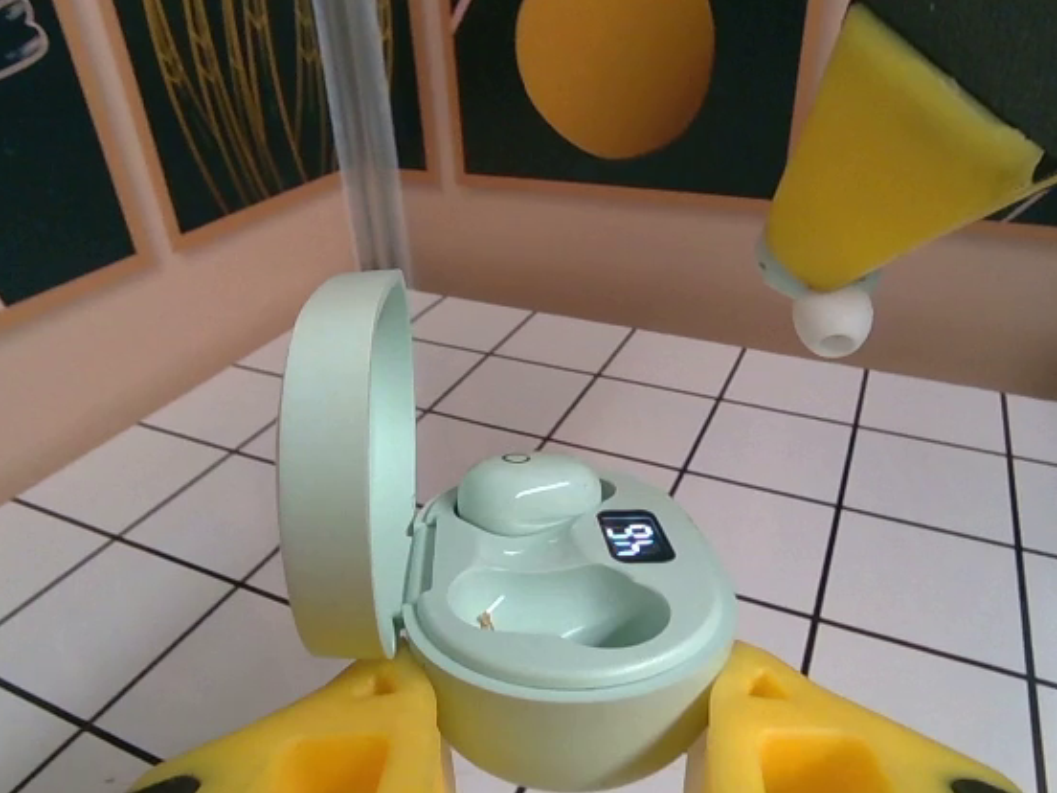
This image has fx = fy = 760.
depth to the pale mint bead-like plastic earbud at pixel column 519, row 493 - 4.1 inches
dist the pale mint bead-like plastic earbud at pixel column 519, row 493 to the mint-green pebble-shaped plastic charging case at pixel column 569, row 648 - 1.2 inches
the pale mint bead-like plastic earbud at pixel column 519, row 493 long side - 0.8 inches
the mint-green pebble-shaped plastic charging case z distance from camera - 3.1 inches
